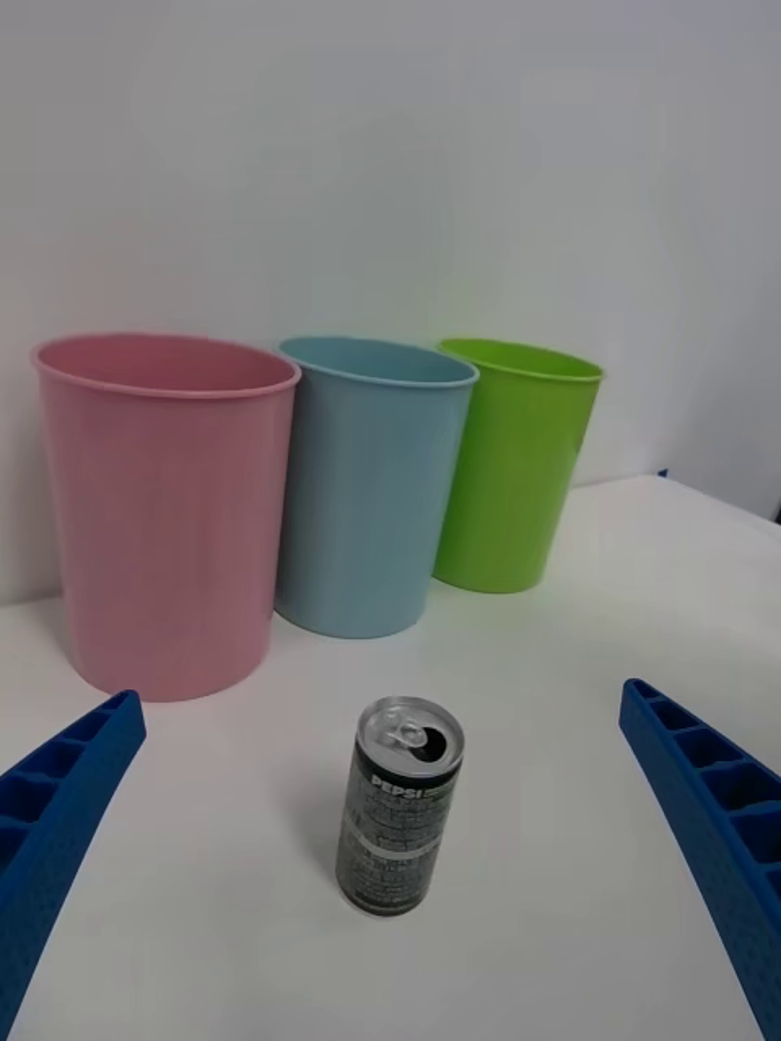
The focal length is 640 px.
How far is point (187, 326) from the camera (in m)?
0.51
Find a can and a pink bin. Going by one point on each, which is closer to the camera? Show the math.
Can: pixel (401, 807), depth ~ 29.2 cm
Pink bin: pixel (161, 503), depth ~ 37.8 cm
Compare the depths: 29.2 < 37.8
Closer: can
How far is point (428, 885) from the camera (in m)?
0.34
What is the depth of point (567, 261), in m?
0.72
